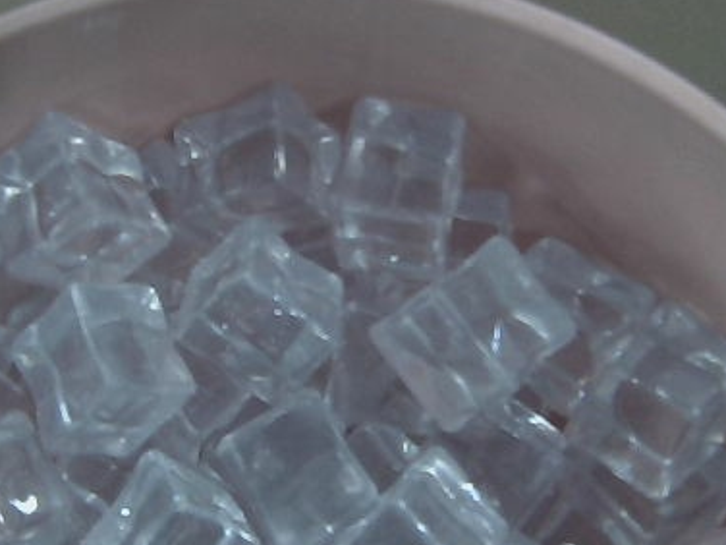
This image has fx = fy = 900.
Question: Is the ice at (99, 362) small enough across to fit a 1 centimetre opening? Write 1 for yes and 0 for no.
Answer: 0

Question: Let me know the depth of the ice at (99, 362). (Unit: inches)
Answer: 6

